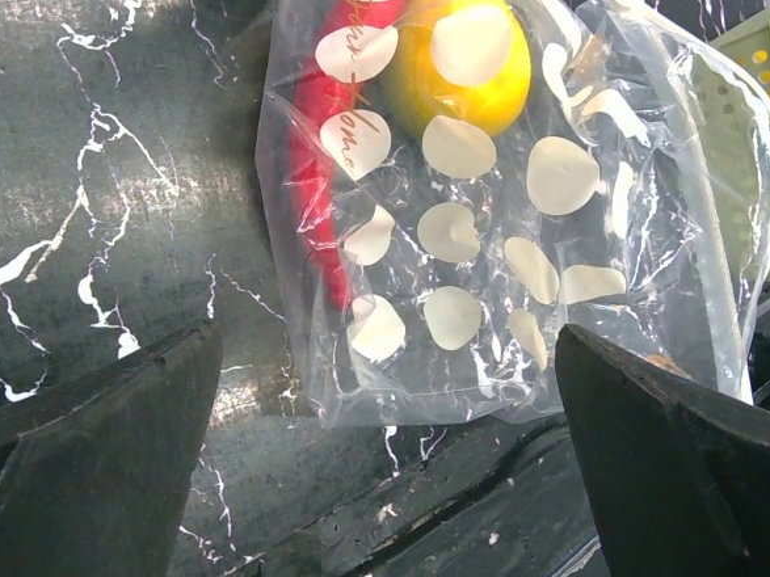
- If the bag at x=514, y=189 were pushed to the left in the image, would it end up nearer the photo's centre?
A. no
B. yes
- B
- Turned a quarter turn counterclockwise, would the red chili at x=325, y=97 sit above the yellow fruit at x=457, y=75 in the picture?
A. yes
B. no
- B
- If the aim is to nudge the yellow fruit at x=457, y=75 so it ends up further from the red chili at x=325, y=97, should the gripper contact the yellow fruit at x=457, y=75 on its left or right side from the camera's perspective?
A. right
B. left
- B
